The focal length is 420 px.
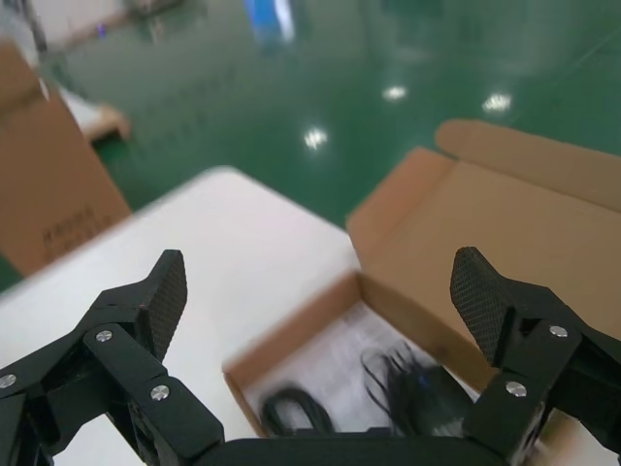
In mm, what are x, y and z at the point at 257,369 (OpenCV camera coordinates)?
(-60, 153, 471)

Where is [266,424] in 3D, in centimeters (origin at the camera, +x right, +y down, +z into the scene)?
(-4.5, 19.4, 42.4)

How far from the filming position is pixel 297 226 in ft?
2.139

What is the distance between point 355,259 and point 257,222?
7.51 inches

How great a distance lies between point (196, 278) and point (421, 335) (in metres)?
0.336

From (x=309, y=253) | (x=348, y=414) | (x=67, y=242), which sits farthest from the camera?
(x=67, y=242)

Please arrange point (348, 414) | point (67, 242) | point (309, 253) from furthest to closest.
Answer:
point (67, 242)
point (309, 253)
point (348, 414)

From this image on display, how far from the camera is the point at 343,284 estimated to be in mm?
493

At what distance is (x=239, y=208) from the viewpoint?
2.379 feet

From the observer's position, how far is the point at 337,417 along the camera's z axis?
424mm

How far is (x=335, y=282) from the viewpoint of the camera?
0.487m

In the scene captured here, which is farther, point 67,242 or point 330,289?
point 67,242

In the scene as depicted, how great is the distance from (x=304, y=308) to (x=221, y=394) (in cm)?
13.5

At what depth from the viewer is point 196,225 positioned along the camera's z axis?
0.723 metres

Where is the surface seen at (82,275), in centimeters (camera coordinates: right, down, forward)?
(-38.7, 7.2, 70.3)

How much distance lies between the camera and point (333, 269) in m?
0.568

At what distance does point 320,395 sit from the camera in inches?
17.48

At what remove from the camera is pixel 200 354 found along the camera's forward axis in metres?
0.519

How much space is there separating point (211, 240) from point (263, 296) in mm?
171

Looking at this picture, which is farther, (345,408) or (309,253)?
(309,253)

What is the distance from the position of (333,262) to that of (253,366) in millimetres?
182

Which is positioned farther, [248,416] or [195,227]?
[195,227]

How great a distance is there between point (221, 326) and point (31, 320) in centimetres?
34.6
